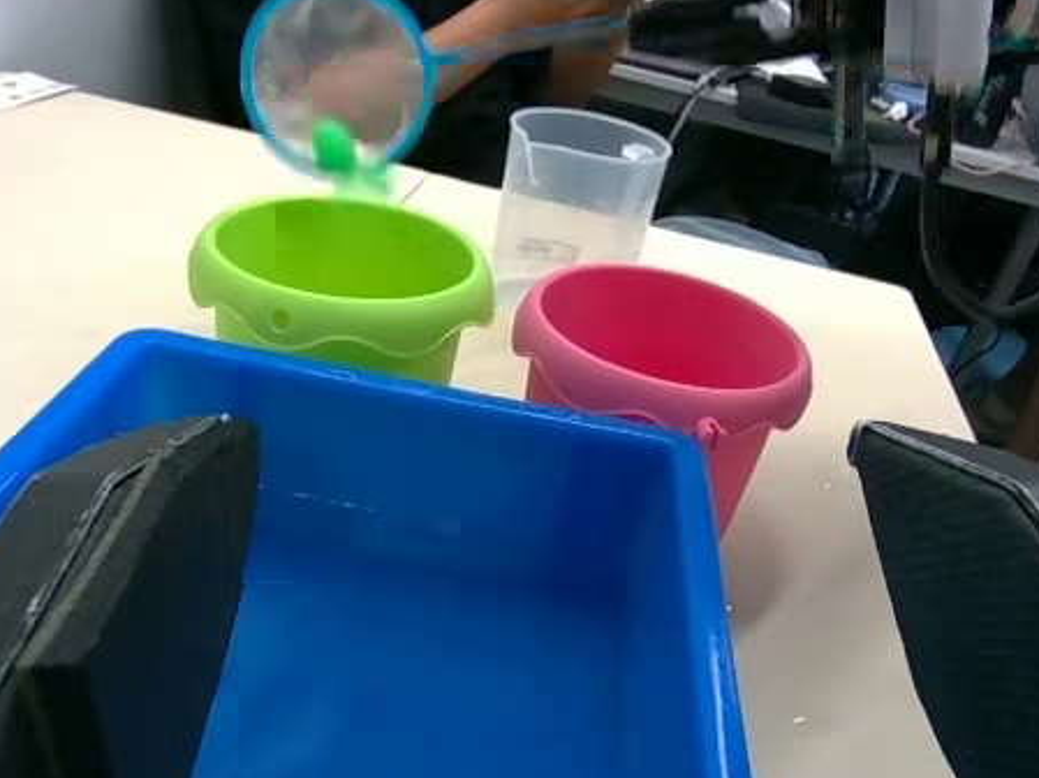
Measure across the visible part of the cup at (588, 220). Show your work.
True span ~ 9.4 cm
Endpoints: (498, 208), (645, 229)
Apparent span = sqrt((645 - 498)**2 + (229 - 208)**2) = 148 px
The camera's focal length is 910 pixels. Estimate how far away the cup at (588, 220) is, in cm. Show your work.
Depth = focal length * true span / apparent span = 910 * 9.4 / 148 = 57.8 cm
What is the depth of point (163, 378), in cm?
31.2
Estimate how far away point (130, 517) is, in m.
0.068
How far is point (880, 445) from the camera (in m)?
0.097
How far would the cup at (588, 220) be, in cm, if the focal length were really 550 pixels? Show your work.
Depth = focal length * true span / apparent span = 550 * 9.4 / 148 = 34.9 cm
